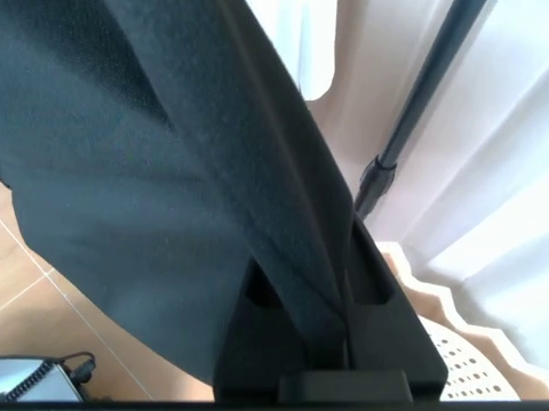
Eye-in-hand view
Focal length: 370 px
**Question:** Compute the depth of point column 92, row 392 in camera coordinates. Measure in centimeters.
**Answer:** 95.7 cm.

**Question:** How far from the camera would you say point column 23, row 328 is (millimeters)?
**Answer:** 1019 mm.

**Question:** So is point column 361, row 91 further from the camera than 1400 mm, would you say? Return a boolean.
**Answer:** False

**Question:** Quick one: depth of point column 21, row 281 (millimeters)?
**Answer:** 1082 mm.

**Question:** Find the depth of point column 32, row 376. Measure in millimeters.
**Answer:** 745 mm.

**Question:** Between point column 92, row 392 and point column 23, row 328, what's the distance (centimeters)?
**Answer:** 27.3 cm.

